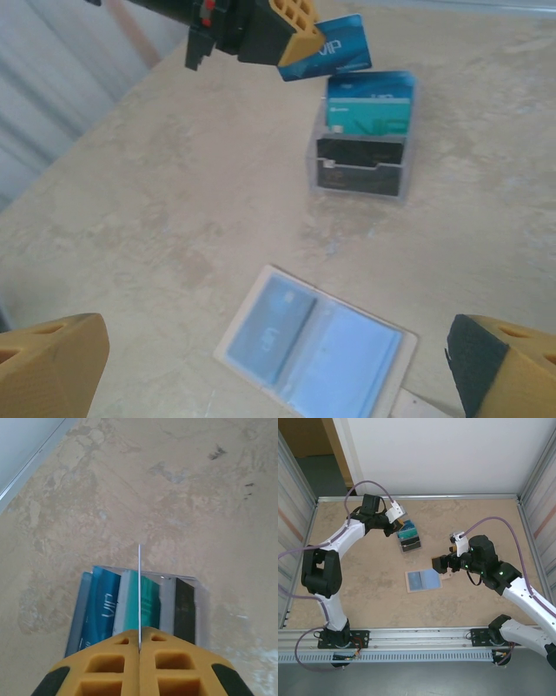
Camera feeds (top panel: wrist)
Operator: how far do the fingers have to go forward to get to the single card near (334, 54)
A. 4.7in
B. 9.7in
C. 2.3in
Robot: B.
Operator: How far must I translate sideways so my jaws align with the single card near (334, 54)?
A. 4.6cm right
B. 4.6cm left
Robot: A.
